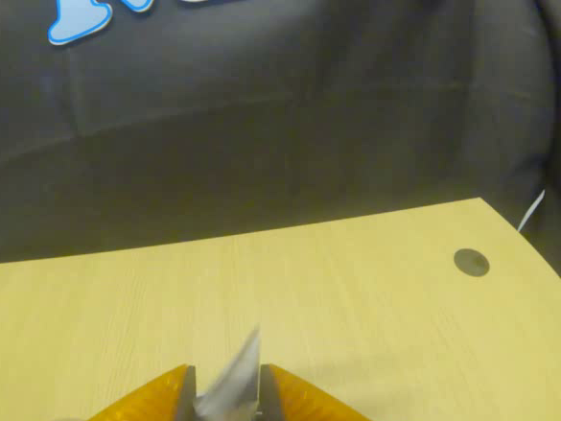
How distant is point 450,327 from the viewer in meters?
0.286

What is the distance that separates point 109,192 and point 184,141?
0.152 meters

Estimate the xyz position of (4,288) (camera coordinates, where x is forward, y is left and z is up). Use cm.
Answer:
(34.6, 43.6, -12.7)

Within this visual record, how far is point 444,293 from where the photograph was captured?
12.99 inches

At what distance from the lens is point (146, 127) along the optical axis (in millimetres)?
397

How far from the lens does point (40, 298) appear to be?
328mm

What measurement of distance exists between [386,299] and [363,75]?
0.335 m

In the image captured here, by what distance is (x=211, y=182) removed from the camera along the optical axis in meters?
0.453

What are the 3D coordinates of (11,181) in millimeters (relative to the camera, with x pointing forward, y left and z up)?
(401, 456, 79)

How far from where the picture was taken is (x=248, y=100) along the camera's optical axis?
0.398m

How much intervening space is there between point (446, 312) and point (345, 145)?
29.1cm

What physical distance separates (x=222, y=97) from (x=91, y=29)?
0.225 m

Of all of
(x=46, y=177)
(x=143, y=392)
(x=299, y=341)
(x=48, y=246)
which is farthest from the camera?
(x=48, y=246)

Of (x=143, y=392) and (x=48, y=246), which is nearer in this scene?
(x=143, y=392)

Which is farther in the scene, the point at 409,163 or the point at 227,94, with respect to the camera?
the point at 409,163

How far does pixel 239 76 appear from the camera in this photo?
37.9 centimetres

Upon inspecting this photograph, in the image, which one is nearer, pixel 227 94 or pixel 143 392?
pixel 143 392

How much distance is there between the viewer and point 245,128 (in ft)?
1.375

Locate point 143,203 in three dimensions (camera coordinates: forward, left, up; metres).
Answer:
(0.455, 0.208, 0.017)

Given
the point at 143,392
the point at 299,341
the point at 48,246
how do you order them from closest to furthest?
the point at 143,392, the point at 299,341, the point at 48,246

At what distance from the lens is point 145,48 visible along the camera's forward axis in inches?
13.45

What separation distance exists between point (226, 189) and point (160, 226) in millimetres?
129

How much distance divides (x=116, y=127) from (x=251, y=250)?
27.5 centimetres
